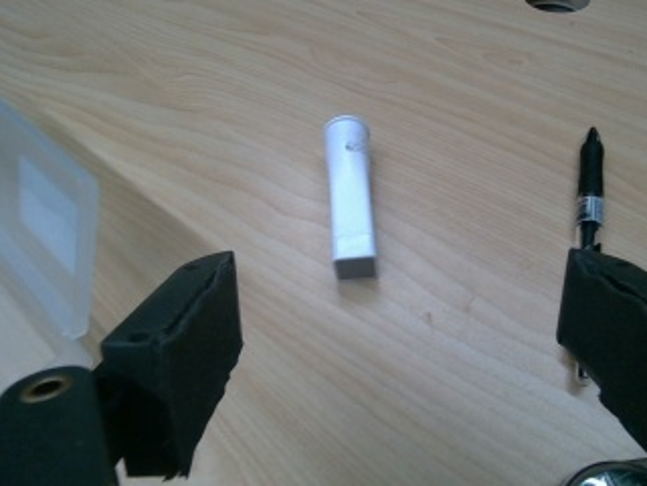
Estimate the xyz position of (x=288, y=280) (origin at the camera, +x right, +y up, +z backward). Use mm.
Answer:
(-16, -17, -206)

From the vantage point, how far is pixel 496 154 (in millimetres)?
236

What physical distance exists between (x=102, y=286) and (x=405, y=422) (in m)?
0.155

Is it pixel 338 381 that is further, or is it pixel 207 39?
pixel 207 39

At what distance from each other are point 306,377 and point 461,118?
17.6cm

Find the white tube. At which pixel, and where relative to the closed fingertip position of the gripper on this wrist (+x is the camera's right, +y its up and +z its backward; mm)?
[352, 199], offset (-5, 29, -91)

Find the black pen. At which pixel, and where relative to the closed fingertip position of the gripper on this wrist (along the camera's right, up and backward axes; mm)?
(589, 187), offset (112, 36, -93)

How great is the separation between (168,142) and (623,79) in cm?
28.6

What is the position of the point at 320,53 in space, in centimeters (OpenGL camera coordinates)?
(-0.2, 13.6, -31.6)

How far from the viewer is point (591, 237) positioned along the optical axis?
7.50 inches

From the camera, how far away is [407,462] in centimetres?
15.4

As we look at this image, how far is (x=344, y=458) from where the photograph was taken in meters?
0.158

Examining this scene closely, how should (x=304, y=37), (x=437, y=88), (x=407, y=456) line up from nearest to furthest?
(x=407, y=456)
(x=437, y=88)
(x=304, y=37)

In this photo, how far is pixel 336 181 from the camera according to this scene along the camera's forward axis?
21.1 centimetres

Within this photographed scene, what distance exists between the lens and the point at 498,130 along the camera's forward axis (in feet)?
0.810

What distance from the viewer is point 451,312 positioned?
7.28 inches

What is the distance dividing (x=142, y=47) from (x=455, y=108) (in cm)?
24.7

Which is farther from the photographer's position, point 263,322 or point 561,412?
point 263,322

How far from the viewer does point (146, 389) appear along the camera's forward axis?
0.067 m
